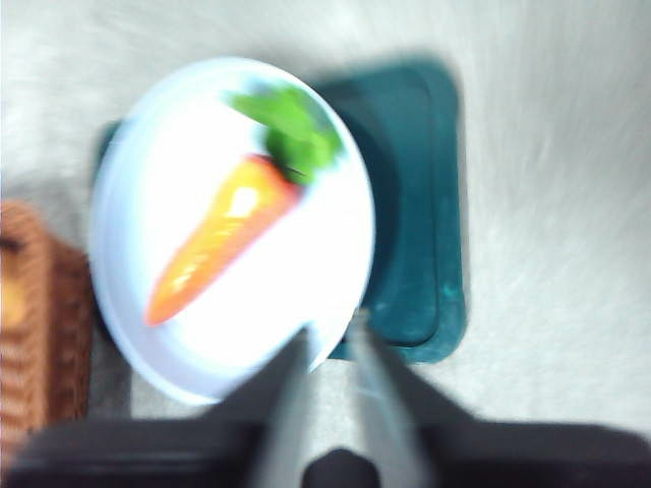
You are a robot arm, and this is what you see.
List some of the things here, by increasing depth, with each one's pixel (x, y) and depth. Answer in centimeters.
1. orange toy carrot: [260, 189], 23.6 cm
2. dark green tray: [402, 117], 24.2 cm
3. brown wicker basket: [45, 352], 27.9 cm

